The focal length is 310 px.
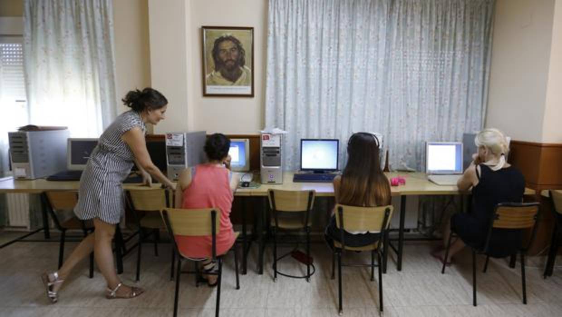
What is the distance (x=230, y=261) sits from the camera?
9.38 feet

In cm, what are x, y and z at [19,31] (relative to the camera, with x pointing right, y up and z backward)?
(-275, 133, -329)

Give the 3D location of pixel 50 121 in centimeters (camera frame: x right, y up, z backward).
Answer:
(-246, 39, -334)

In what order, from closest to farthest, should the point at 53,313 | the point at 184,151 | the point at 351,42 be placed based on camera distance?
the point at 53,313
the point at 184,151
the point at 351,42

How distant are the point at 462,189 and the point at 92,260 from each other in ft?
10.2

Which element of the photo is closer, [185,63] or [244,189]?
[244,189]

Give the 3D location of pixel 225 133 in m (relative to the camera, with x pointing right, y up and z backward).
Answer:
(-0.59, 0.27, -3.35)

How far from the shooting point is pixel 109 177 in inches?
85.4

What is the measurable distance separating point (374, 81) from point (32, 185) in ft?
10.9

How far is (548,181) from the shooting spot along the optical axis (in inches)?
107

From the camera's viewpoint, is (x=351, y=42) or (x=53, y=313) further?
(x=351, y=42)

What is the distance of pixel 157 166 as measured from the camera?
3.07 metres

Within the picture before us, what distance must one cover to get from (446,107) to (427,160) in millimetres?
646

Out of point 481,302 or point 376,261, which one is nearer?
point 481,302

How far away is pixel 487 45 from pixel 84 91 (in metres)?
4.27

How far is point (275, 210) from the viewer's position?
8.08 feet

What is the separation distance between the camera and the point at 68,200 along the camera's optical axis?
7.96 ft

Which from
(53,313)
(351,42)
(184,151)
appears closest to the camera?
(53,313)

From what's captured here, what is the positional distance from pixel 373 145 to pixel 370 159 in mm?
100

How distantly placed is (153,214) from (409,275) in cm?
228

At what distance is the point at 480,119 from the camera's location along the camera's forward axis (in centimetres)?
338

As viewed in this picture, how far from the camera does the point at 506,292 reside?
7.86ft

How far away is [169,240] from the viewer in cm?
325
